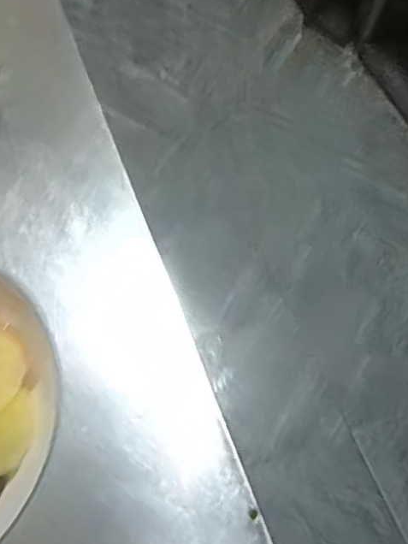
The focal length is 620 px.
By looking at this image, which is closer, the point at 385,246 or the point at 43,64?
the point at 43,64

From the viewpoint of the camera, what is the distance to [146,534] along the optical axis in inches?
23.70

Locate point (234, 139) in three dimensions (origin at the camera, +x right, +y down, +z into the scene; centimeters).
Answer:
(9.0, -38.9, 179.8)

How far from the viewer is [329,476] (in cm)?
141.1

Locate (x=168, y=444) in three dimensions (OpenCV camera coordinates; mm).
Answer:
(-37, 167, 631)

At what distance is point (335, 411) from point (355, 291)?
30.5 cm

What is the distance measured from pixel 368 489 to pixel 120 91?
1.241 m

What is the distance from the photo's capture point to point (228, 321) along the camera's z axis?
1.539 metres

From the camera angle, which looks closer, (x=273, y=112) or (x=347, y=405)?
(x=347, y=405)

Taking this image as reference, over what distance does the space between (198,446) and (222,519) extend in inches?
2.63

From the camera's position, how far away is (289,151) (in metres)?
1.809

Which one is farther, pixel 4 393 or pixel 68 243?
pixel 68 243

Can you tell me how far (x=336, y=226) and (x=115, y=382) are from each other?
1171 millimetres

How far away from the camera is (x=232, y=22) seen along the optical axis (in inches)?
79.27

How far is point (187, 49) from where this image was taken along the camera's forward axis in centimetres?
196.2

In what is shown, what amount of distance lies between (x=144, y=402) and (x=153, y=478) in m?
0.073

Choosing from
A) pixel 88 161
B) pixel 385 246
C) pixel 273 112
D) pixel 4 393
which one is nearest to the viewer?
pixel 4 393

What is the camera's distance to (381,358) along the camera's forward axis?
1.530 metres

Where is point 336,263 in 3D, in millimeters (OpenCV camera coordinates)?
(339, -27, 1643)

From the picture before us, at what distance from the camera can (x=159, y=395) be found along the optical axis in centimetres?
65.6

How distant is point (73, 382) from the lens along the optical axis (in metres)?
0.643

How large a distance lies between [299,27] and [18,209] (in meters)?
1.535

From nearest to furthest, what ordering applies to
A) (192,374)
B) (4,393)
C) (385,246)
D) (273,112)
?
(4,393), (192,374), (385,246), (273,112)
